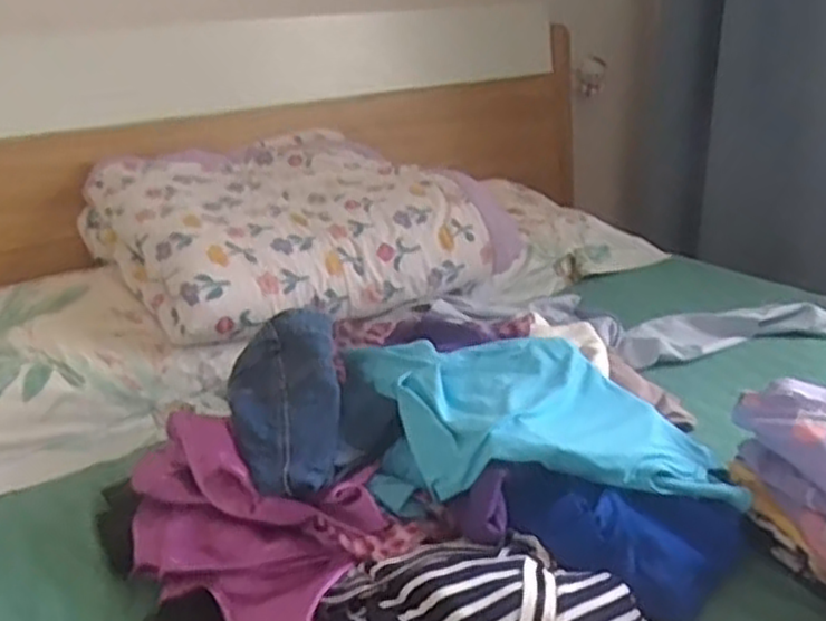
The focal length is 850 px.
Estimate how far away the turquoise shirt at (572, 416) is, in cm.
82.0
